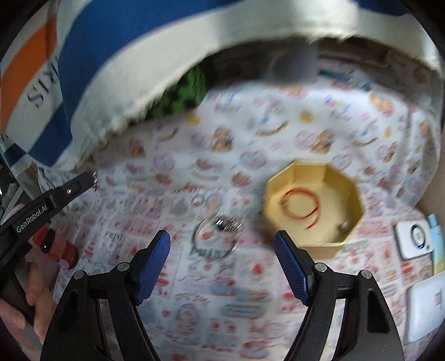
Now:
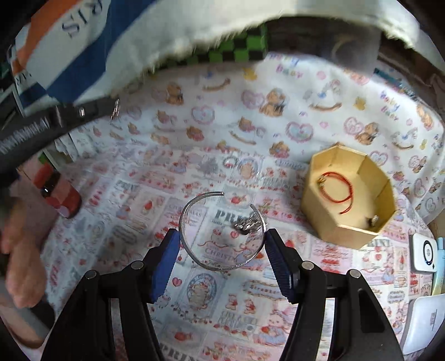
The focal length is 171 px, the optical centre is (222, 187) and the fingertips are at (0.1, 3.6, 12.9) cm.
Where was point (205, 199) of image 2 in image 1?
[179, 239]
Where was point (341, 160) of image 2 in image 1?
[303, 174]
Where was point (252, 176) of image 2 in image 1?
[218, 210]
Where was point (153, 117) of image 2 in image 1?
[125, 169]
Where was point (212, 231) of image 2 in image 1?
[188, 267]
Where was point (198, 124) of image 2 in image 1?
[163, 171]
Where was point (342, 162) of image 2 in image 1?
[304, 176]
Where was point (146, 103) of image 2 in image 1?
[116, 159]
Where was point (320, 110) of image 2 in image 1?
[267, 135]
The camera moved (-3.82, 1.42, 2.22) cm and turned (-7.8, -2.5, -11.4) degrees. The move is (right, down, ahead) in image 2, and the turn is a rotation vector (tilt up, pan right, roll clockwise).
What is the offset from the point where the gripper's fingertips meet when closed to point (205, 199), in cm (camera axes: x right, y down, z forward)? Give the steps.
Same point in image 1: (179, 239)
Lens distortion: too large to triangulate
Estimated depth ≈ 21.1 cm
Right of the camera = (x − centre x) × depth ÷ focal length = (205 − 222) × 21.1 ÷ 171 = -2.1 cm
Down from the camera = (y − centre y) × depth ÷ focal length = (199 − 187) × 21.1 ÷ 171 = 1.5 cm
From the fingertips = (right, down, depth) − fingertips = (-2.1, 1.5, 21.1) − (0.1, 3.6, 12.9) = (-2.2, -2.1, 8.2) cm
Between the fingers? no
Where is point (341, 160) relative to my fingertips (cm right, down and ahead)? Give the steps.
Same point in image 1: (303, 174)
Lens distortion: too large to triangulate
Estimated depth ≈ 19.7 cm
Right of the camera ≈ 16.9 cm
Down from the camera ≈ -3.8 cm
From the fingertips = (right, down, depth) − fingertips = (16.9, -3.8, 19.7) − (0.1, 3.6, 12.9) = (16.8, -7.4, 6.8) cm
Between the fingers? no
